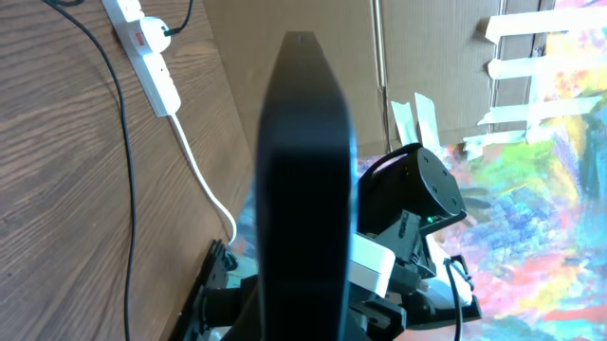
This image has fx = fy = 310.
The surface at <76, 304> appears at a camera distance of 33.2 cm.
The 3D distance between the surface at <419, 98> and the surface at <385, 148> comes to 17.8 cm.
The picture puts the surface at <568, 221> at a depth of 111.0 cm.
Relative to the camera, the surface at <480, 263> sits at a depth of 123.1 cm.
In the depth comparison of the surface at <19, 212> and the surface at <419, 98>, the closer one is the surface at <19, 212>.
The surface at <480, 263> and the surface at <33, 130> are 140.9 cm apart.
From the viewpoint of this photo, the surface at <385, 148> is 96.2 cm away.
Going straight from the surface at <568, 221> to the surface at <19, 212> covers 148.8 cm.
